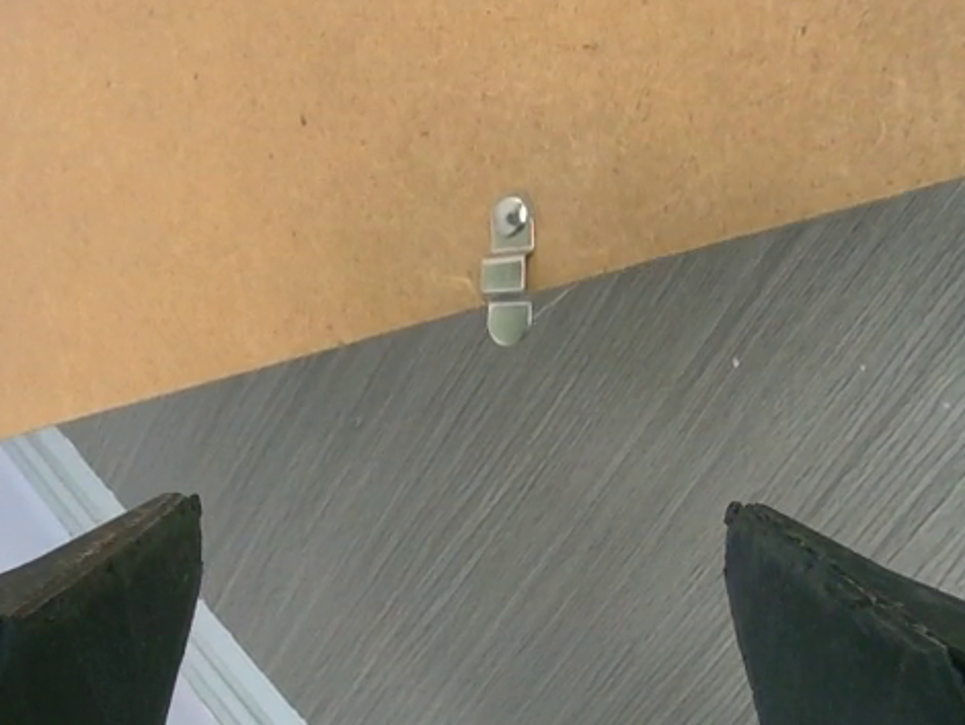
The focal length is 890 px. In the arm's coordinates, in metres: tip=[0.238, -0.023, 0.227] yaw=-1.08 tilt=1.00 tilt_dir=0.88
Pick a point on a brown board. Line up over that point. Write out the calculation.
Brown board: at (261, 87)
Where the gripper would land: (756, 466)
Gap right in the image: about -0.038 m
Gap up in the image: about 0.077 m
Image right, in the arm's axes = (cos(yaw), sin(yaw)) = (cos(-1.08), sin(-1.08)) = (0.471, -0.882)
Image up, in the arm's axes = (-sin(yaw), cos(yaw)) = (0.882, 0.471)
Move = gap right * image right + gap up * image up = -0.038 * (0.471, -0.882) + 0.077 * (0.882, 0.471) = (0.050, 0.070) m
Target = tip + move = (0.238, -0.023) + (0.050, 0.070) = (0.288, 0.047) m
Length of the move = sqrt(0.050^2 + 0.070^2) = 0.086 m
Lined up already (within 0.02 m)? 0.086 >= 0.02, so no
